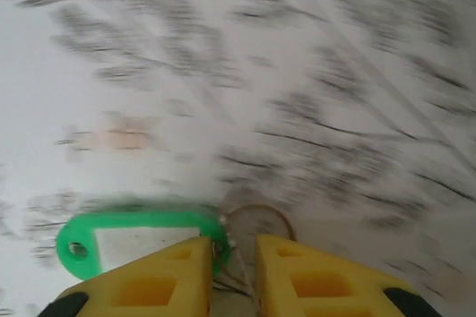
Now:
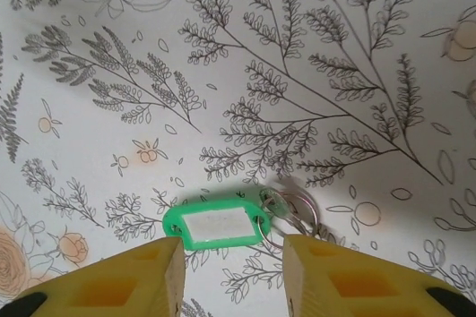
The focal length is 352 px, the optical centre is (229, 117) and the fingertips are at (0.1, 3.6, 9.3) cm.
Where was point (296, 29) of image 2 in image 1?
[398, 17]
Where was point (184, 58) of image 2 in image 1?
[228, 12]
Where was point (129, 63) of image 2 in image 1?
out of view
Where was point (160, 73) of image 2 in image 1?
[184, 24]
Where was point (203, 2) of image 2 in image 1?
out of view
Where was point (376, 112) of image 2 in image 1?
out of view
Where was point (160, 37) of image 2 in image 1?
out of view
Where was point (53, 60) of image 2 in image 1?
out of view
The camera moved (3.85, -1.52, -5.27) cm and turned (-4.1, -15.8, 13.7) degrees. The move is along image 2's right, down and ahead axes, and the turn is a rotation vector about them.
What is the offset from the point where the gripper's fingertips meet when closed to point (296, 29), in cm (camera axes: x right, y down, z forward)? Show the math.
In image 1: (398, 17)
Lens distortion: small
With the camera's turn undone = (398, 17) rotated by (4.1, 15.8, -13.7) degrees = (505, -92)
Parallax in x = 505 − 296 = 209 px
Pixels from centre = 505 − 229 = 276 px
Depth = (focal length × move right − pixels from centre × move ahead) / parallax = (352 × 3.85 − 276 × (-5.27)) / 209 = (1355.2 − (-1454.52)) / 209 = 2809.72 / 209 = 13.4 cm
Right of the camera = (x − centre x) × depth / focal length = (296 − 229) × 13.4 / 352 = 2.6 cm
Down from the camera = (y − centre y) × depth / focal length = (29 − 117) × 13.4 / 352 = -3.4 cm
Offset = (right, down, depth) − fingertips = (2.6, -3.4, 13.4) − (0.1, 3.6, 9.3) = (2.5, -7.0, 4.1) cm
Is that point where the fingertips would close? no
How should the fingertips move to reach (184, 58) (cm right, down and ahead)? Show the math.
In image 1: (228, 12)
Lens distortion: small
With the camera's turn undone = (228, 12) rotated by (4.1, 15.8, -13.7) degrees = (298, -28)
Parallax in x = 298 − 184 = 114 px
Pixels from centre = 298 − 229 = 69 px
Depth = (focal length × move right − pixels from centre × move ahead) / parallax = (352 × 3.85 − 69 × (-5.27)) / 114 = (1355.2 − (-363.63)) / 114 = 1718.83 / 114 = 15.1 cm
Right of the camera = (x − centre x) × depth / focal length = (184 − 229) × 15.1 / 352 = -1.9 cm
Down from the camera = (y − centre y) × depth / focal length = (58 − 117) × 15.1 / 352 = -2.5 cm
Offset = (right, down, depth) − fingertips = (-1.9, -2.5, 15.1) − (0.1, 3.6, 9.3) = (-2.0, -6.1, 5.8) cm
Is that point where the fingertips would close? no
